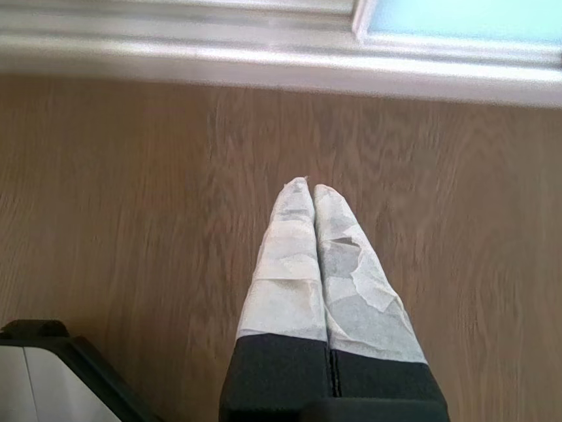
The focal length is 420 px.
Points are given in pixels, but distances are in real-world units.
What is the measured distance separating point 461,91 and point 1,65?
762 mm

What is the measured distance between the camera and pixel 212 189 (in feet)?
2.226

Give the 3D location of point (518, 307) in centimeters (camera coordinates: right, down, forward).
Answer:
(37.1, 15.1, 65.9)

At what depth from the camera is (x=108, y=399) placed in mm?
404

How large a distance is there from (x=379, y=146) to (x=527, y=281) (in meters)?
0.315

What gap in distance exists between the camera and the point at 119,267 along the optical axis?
0.653 metres

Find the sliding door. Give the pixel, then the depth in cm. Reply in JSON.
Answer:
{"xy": [471, 8], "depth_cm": 56.3}

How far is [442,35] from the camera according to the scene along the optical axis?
624 millimetres

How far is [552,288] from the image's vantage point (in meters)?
0.666

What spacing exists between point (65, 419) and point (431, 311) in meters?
0.515

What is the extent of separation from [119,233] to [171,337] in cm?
18.3

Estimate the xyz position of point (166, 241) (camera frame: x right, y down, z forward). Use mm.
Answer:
(-182, 49, 662)

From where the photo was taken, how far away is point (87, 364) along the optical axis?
1.370ft

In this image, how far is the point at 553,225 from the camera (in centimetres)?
68.3

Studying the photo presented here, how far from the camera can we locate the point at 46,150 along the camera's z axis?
68.3 centimetres
